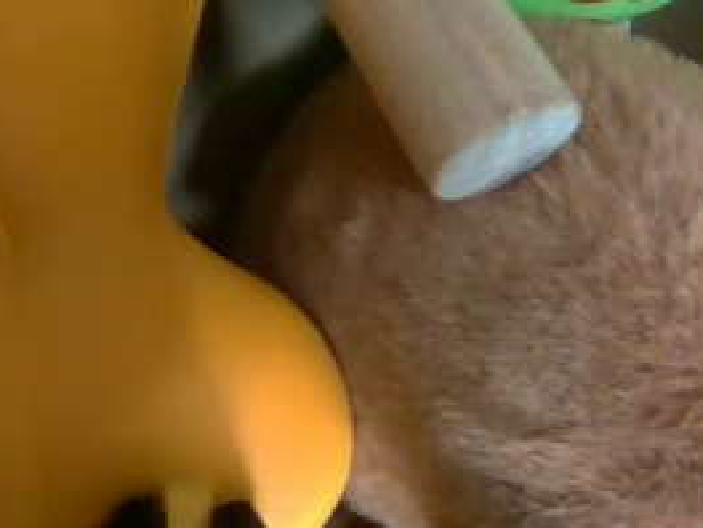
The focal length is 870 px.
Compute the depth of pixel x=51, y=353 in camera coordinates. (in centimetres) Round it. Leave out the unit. 8
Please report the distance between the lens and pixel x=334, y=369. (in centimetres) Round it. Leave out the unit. 9
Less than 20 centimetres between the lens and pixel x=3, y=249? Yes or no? yes
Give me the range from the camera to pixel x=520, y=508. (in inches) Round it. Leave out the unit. 3
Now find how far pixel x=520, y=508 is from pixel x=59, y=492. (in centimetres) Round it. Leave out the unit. 4
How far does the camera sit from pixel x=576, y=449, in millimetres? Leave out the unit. 82
